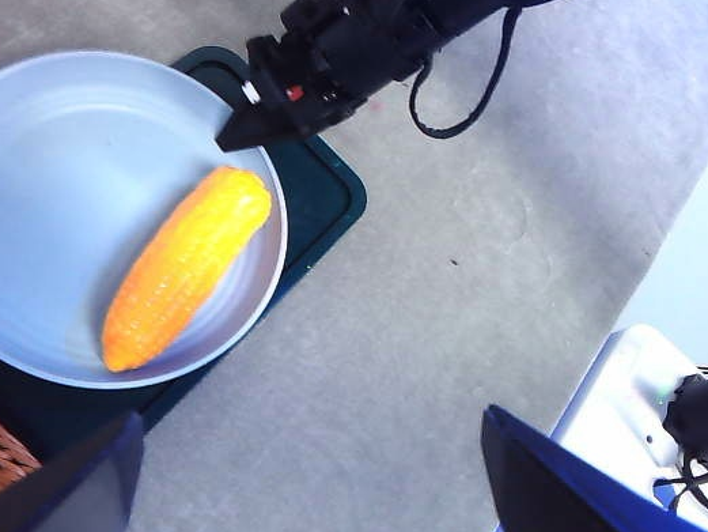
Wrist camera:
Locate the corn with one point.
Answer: [186, 264]
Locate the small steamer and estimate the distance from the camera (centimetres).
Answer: Not in view.
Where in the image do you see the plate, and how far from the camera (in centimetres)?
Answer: [33, 208], 36.5cm
